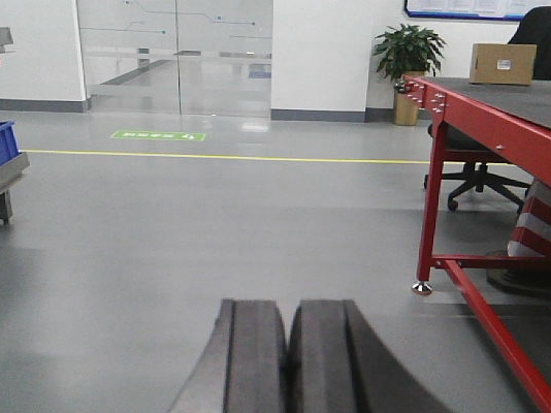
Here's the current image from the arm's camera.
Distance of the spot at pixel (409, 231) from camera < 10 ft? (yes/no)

yes

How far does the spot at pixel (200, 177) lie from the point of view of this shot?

11 ft

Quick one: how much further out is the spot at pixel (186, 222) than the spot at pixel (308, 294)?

2 ft

